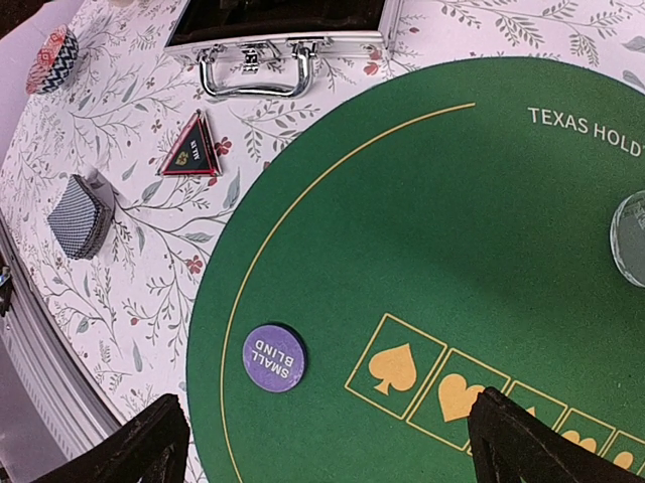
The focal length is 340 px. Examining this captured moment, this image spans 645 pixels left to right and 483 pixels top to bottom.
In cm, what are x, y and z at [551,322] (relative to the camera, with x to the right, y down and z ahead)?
(13.3, 4.9, 16.6)

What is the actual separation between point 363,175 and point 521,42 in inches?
6.10

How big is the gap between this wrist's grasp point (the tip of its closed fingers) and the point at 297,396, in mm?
132

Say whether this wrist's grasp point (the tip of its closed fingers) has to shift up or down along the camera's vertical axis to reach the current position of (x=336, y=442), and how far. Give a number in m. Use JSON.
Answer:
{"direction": "down", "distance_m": 0.082}

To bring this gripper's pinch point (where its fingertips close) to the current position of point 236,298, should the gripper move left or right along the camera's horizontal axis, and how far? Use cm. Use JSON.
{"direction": "left", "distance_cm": 6.4}

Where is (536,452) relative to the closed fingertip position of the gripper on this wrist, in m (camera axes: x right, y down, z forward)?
(0.046, -0.004, -0.037)

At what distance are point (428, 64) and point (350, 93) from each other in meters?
0.060

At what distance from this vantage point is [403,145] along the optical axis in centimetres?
20.9

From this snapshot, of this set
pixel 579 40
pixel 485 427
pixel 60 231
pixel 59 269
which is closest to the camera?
pixel 485 427

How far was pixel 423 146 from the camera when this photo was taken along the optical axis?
205mm

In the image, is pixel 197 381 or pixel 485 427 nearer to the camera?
pixel 485 427

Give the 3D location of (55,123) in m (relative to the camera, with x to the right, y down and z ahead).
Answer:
(-0.399, -0.173, 0.383)

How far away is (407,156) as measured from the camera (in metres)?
0.207

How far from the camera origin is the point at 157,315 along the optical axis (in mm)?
264

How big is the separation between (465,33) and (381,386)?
0.249 meters

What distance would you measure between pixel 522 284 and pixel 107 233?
356 millimetres

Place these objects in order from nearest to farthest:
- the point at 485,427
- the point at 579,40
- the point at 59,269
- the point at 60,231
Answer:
the point at 485,427
the point at 579,40
the point at 60,231
the point at 59,269

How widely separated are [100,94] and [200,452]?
41.7 centimetres

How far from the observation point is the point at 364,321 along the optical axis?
0.205 meters

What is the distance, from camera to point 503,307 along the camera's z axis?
7.01 inches

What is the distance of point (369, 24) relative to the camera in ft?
0.638

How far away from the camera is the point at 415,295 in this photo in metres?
0.196

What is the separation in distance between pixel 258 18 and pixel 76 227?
0.260 meters

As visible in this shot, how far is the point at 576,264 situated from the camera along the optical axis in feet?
0.541

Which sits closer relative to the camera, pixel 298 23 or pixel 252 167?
pixel 298 23

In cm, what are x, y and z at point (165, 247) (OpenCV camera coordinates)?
(-13.3, 0.6, 26.8)

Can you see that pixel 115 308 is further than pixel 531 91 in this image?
Yes
